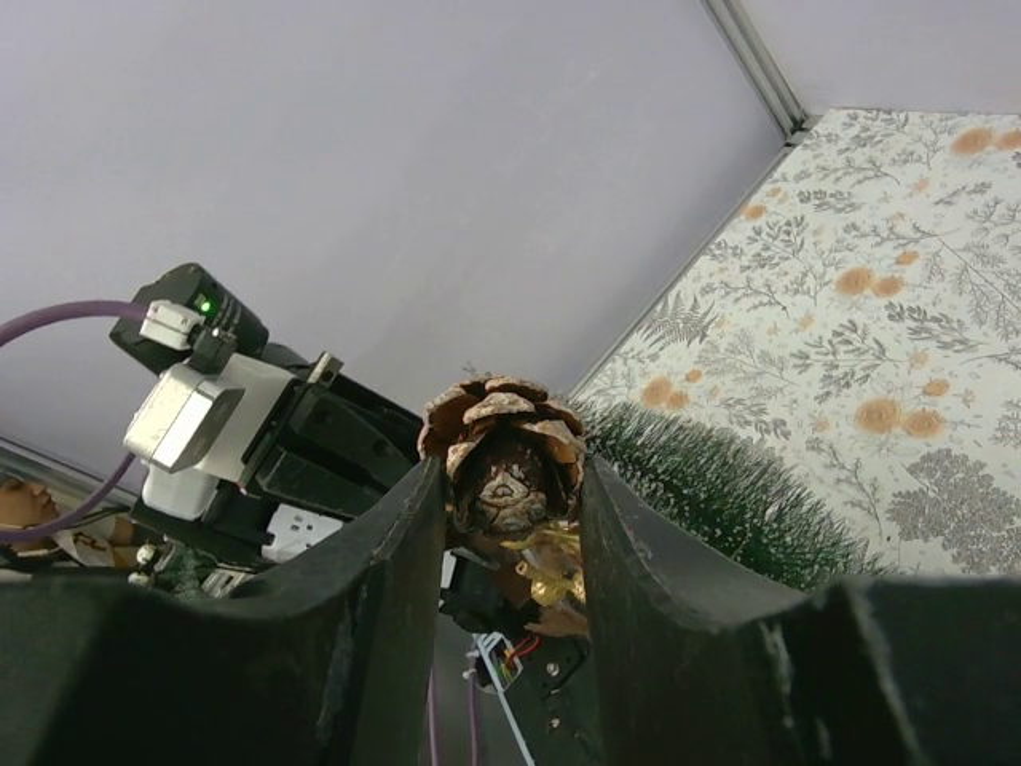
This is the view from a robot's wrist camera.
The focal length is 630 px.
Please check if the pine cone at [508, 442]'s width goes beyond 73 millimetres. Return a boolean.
False
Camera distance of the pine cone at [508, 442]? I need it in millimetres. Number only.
137
